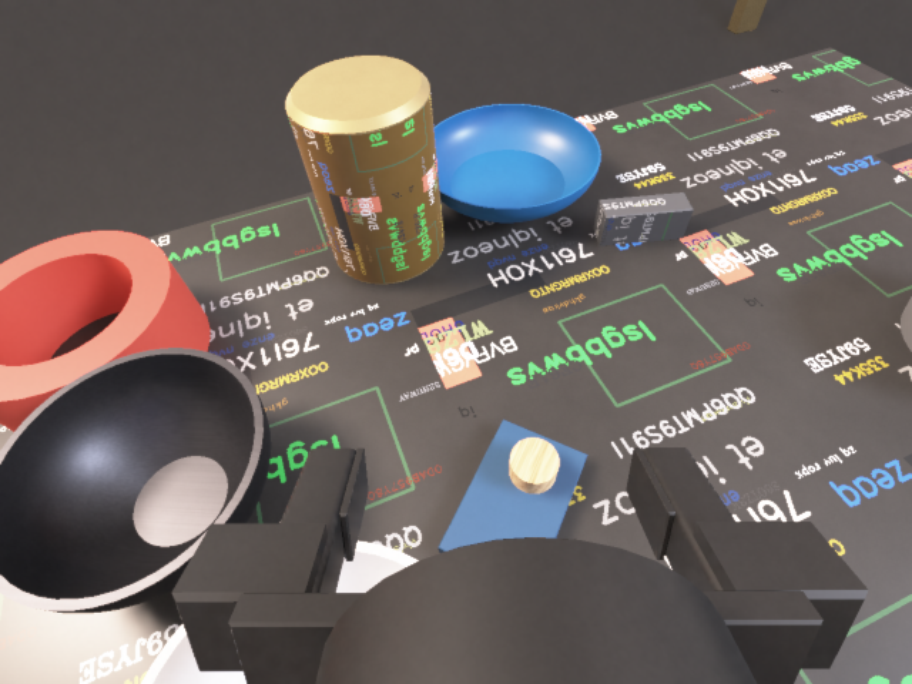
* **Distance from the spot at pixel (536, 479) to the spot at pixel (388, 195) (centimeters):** 16.1
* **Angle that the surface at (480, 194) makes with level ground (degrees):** 0
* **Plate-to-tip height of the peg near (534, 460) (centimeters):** 1.2
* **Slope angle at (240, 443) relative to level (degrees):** 42
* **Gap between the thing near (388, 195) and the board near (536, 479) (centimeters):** 11.6
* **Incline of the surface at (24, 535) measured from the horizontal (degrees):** 70
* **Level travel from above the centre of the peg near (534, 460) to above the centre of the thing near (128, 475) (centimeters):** 16.7
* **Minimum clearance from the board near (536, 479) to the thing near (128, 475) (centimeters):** 7.8
